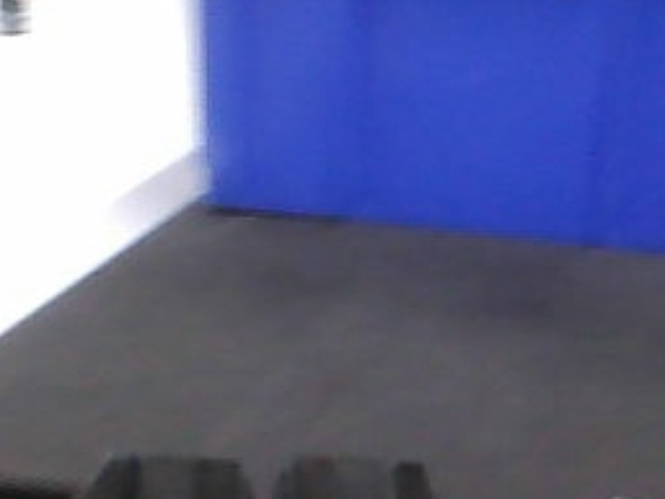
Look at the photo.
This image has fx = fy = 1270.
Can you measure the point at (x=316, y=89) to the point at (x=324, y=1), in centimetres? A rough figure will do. 5 cm
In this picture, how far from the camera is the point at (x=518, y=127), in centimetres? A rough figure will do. 66 cm
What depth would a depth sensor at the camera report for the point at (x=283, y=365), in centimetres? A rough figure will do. 53 cm
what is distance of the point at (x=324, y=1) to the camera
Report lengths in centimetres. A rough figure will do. 65 cm
